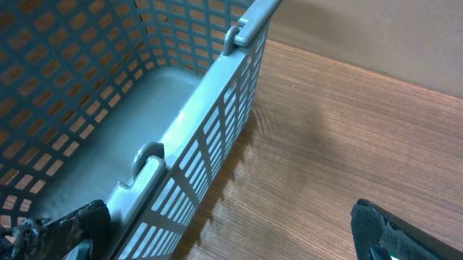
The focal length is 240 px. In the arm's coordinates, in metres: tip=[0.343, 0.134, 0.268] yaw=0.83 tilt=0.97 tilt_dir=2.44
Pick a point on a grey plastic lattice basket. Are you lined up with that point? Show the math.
Grey plastic lattice basket: pixel (118, 62)
Spot straight below the gripper: (243, 247)
Gap right in the picture ≈ -0.212 m
Gap up in the picture ≈ 0.287 m
Picture right, in the arm's axes = (cos(yaw), sin(yaw)) = (cos(0.83), sin(0.83)) = (0.675, 0.738)
Picture up, in the arm's axes = (-sin(yaw), cos(yaw)) = (-0.738, 0.675)
Move = gap right · picture right + gap up · picture up = -0.212 · (0.675, 0.738) + 0.287 · (-0.738, 0.675) = (-0.355, 0.037) m
Target = tip + move = (0.343, 0.134) + (-0.355, 0.037) = (-0.012, 0.171) m
Distance to move = √((-0.355)² + 0.037²) = 0.357 m
Lined up (within 0.02 m)? 0.357 ≥ 0.02, so no
